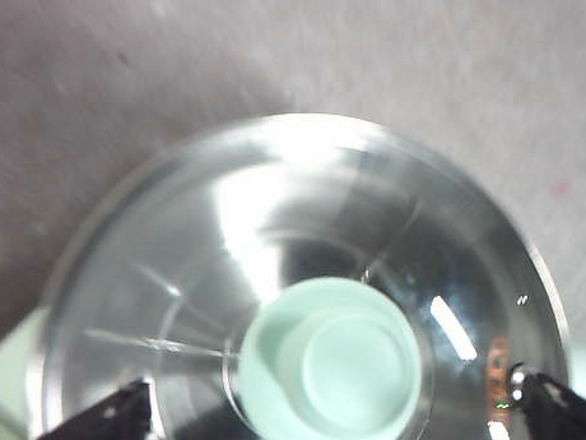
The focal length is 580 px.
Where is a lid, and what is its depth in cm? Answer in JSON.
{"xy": [266, 204], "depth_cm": 18.8}
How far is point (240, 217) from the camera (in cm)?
18.7
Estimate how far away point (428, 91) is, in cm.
35.6
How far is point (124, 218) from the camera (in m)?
0.164
